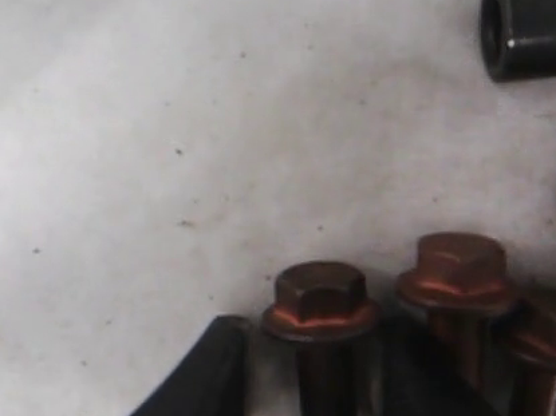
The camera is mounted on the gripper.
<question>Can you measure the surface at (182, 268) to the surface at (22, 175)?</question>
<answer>1.3 inches</answer>
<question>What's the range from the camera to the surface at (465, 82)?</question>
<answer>4.4 inches</answer>
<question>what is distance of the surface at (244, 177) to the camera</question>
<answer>4.6 inches</answer>
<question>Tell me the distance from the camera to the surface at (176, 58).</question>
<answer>4.5 inches</answer>
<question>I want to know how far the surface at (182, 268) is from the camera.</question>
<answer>4.7 inches</answer>
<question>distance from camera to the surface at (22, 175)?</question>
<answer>4.7 inches</answer>
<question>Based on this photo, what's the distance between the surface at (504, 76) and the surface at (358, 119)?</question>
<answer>1.0 inches</answer>
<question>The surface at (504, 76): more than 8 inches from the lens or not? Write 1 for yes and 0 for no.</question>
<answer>0</answer>
